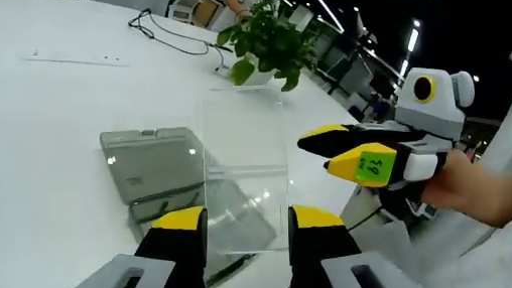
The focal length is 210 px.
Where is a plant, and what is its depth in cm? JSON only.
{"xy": [282, 49], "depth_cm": 62.2}
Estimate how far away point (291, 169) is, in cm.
49.5
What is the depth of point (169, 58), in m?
0.626
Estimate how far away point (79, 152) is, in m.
0.228
